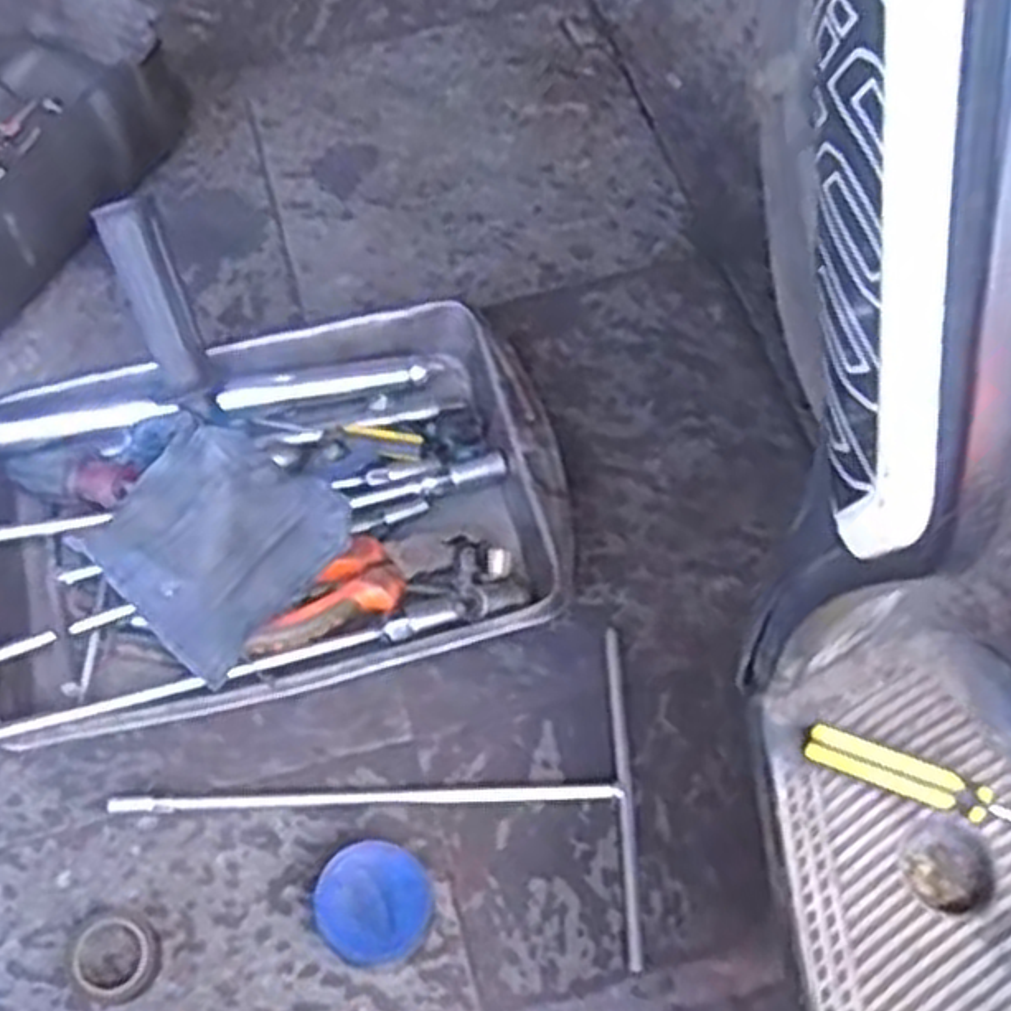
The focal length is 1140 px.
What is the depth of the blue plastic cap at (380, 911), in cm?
60.7
